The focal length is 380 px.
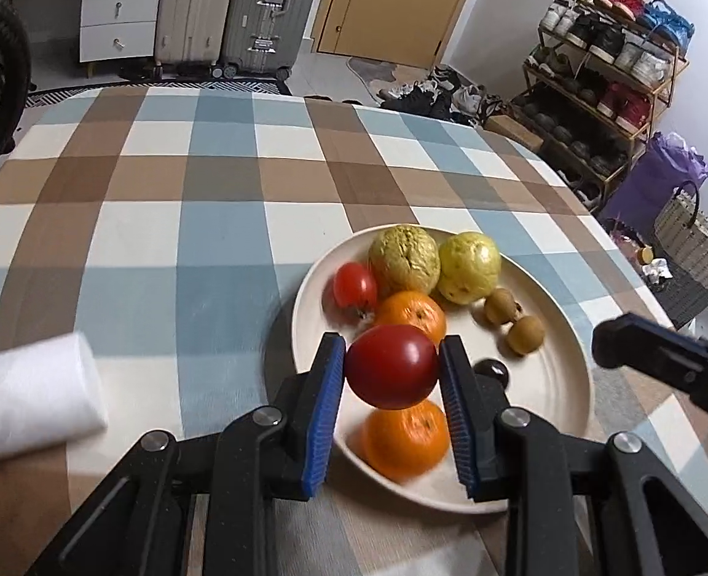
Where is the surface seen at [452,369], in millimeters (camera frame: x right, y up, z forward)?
(28, -24, 105)

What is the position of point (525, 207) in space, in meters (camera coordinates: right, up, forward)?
(0.199, 0.092, 0.402)

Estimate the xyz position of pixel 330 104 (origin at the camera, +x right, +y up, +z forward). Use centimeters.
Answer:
(-3.3, 22.8, 43.5)

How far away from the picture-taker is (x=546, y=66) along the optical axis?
133.6 centimetres

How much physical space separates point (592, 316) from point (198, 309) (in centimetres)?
32.9

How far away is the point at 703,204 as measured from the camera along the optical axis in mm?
1035

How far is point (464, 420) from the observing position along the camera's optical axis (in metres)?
0.085

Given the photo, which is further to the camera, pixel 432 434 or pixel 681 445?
pixel 681 445

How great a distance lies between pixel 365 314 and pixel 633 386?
0.250 metres

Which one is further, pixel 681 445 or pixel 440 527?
pixel 681 445

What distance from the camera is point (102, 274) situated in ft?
0.664

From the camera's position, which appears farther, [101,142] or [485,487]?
[101,142]

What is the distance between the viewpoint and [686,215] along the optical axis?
0.745m

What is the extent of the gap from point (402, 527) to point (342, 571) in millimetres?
38

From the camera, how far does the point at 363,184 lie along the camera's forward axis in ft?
1.111

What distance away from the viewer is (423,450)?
0.502ft

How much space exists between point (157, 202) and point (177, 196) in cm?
1.7

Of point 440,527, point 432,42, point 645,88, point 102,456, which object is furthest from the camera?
point 432,42

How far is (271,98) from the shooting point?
1.341ft

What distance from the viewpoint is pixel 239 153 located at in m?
0.318

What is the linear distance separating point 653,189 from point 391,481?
143.5 cm

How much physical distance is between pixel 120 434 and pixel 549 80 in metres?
1.848

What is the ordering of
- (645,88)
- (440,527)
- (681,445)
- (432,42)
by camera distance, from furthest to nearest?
1. (432,42)
2. (645,88)
3. (681,445)
4. (440,527)
